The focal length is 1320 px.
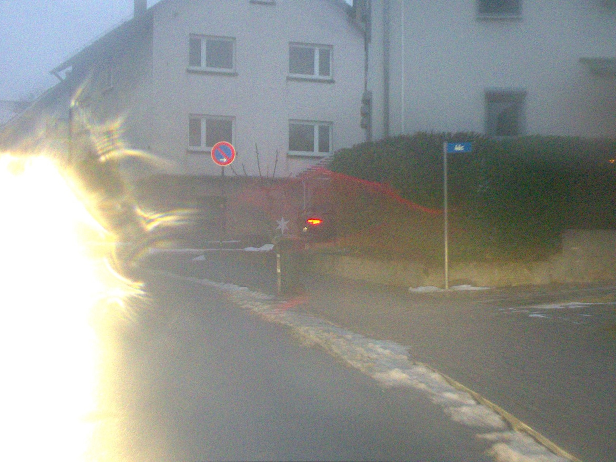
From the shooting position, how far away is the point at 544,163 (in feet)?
68.0

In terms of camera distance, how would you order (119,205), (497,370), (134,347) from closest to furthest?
1. (497,370)
2. (134,347)
3. (119,205)

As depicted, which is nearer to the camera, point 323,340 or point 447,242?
point 323,340

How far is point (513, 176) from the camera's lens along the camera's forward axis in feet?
68.2

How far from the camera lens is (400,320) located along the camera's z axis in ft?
53.9

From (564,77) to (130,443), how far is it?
19139 millimetres

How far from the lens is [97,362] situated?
42.6 feet

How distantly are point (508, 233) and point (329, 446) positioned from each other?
12555 millimetres

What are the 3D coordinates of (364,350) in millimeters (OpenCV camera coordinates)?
(572, 1204, 13435)

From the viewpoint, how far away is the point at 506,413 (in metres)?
9.40

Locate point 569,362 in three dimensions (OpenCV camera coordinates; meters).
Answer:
(2.34, 1.17, 11.87)

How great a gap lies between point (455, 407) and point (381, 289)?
11909 millimetres

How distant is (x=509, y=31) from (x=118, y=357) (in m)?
15.4

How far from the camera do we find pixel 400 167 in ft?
71.5

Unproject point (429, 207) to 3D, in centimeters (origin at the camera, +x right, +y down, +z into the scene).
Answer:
(196, -37, 2122)

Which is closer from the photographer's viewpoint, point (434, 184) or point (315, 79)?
point (434, 184)

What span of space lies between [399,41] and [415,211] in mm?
5783

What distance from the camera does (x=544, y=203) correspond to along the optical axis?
20.8 m

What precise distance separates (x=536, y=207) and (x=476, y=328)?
622 centimetres

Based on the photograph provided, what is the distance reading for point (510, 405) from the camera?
971 centimetres

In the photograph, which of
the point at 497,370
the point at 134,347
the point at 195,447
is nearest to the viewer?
the point at 195,447

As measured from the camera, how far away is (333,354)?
44.0ft

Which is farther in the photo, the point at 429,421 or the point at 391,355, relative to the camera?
the point at 391,355
